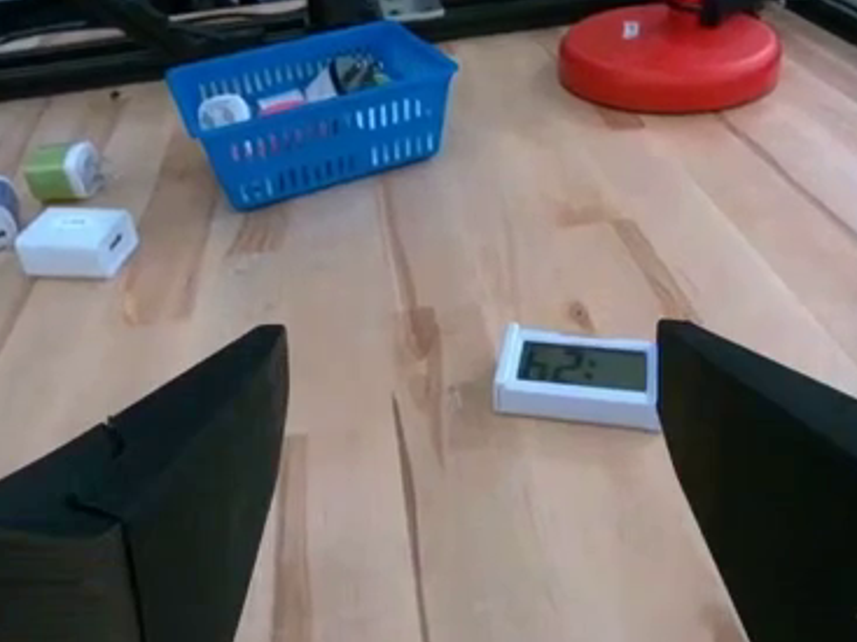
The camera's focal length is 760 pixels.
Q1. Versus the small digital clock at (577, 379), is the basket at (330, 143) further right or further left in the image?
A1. Left

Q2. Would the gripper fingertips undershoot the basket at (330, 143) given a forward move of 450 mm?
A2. No

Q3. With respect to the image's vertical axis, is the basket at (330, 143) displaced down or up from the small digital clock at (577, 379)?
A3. Up

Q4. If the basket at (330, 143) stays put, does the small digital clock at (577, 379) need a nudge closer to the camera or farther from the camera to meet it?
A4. Farther

